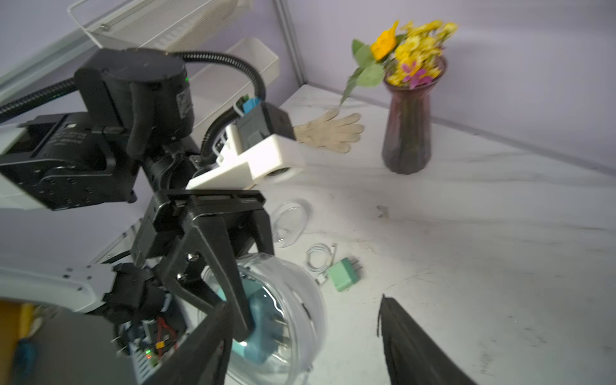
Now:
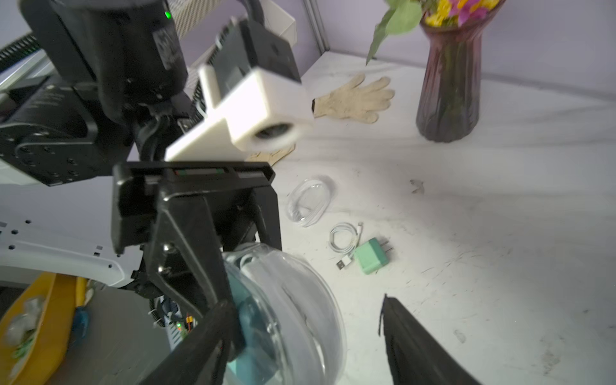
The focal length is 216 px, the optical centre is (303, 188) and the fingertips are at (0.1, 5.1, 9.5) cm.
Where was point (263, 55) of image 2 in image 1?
[275, 125]
